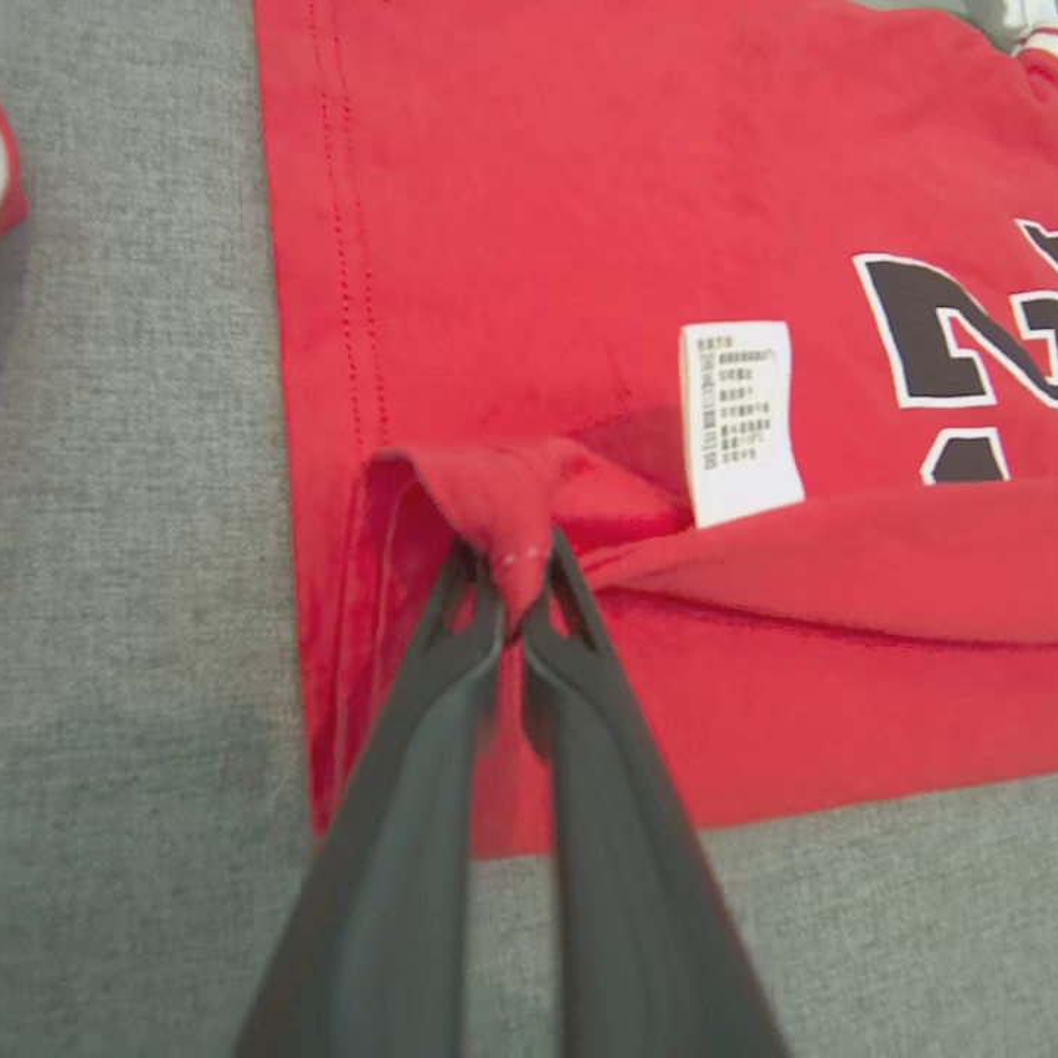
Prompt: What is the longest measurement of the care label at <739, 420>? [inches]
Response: Approximately 1.3 inches.

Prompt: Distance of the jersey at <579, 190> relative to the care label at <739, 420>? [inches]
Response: Just about 2.8 inches.

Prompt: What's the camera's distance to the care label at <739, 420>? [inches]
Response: 4.7 inches or so.

